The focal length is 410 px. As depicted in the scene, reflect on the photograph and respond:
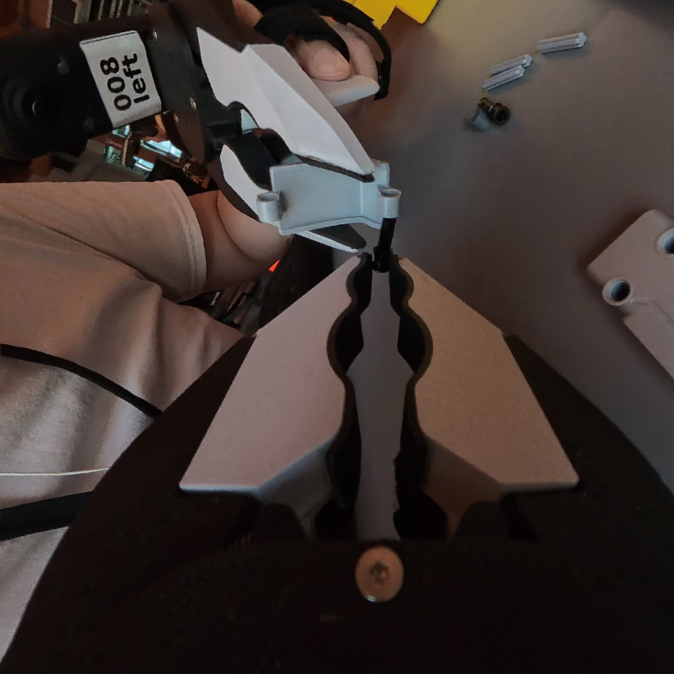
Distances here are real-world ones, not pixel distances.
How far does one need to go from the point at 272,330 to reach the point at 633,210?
4.02 inches

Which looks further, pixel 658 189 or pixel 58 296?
pixel 58 296

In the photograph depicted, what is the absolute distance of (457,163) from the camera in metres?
0.180

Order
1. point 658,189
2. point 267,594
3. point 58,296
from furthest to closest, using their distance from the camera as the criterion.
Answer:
point 58,296 > point 658,189 > point 267,594

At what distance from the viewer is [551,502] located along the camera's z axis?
0.061 meters

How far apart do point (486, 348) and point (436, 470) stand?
3.1cm

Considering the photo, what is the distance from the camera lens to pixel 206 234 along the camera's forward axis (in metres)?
0.444

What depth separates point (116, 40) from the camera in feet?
0.628

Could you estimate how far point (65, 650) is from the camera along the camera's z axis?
0.056 m

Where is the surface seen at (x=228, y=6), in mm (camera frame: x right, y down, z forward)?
(-39, -122, 142)

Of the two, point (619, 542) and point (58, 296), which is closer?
point (619, 542)

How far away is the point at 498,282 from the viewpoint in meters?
0.140

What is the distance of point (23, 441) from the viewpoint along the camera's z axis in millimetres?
259

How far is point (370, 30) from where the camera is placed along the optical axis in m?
0.200

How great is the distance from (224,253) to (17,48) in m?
0.288

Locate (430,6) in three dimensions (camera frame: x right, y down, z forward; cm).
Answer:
(6.4, -22.6, 24.6)

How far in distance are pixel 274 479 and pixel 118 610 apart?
23mm

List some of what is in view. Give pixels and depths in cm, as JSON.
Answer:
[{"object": "grey table", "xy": [557, 174], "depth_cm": 12.5}, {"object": "thin black pin", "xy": [382, 245], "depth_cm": 13.5}]
